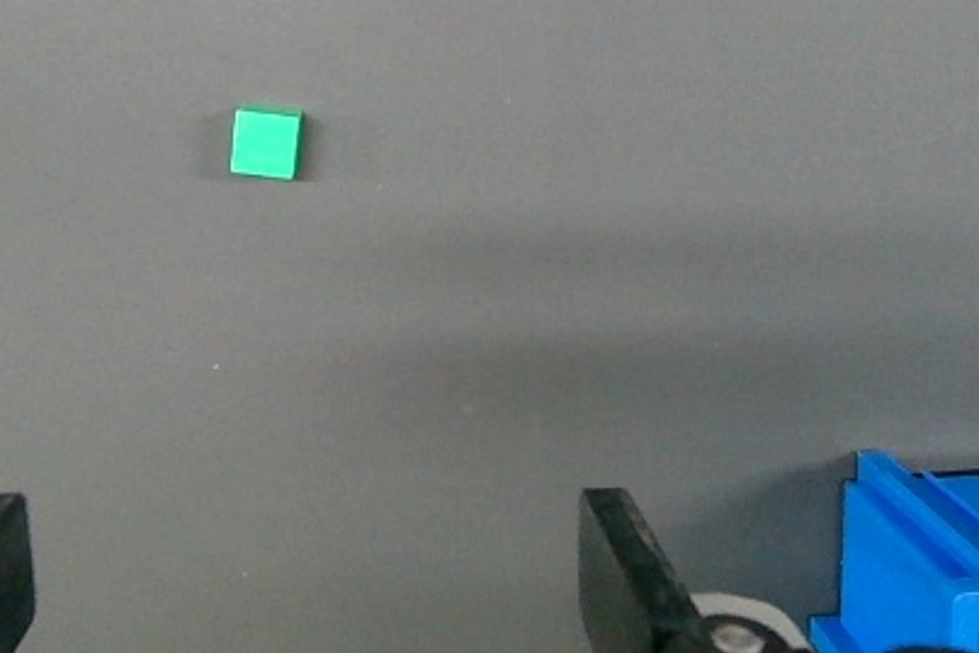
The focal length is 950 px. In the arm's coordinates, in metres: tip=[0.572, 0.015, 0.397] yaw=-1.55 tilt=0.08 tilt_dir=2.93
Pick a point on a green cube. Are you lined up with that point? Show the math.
Green cube: pixel (266, 144)
Spot straight below the gripper: (363, 187)
Offset right in the picture ~ -0.054 m
Offset up in the picture ~ 0.030 m
Picture right, in the arm's axes = (cos(yaw), sin(yaw)) = (cos(-1.55), sin(-1.55)) = (0.021, -1.000)
Picture up, in the arm's axes = (-sin(yaw), cos(yaw)) = (1.000, 0.021)
Move = offset right * picture right + offset up * picture up = -0.054 * (0.021, -1.000) + 0.030 * (1.000, 0.021) = (0.029, 0.055) m
New position = tip + move = (0.572, 0.015) + (0.029, 0.055) = (0.601, 0.070) m
Length of the move = sqrt(0.029**2 + 0.055**2) = 0.062 m
Lined up (within 0.02 m)? 0.062 >= 0.02, so no
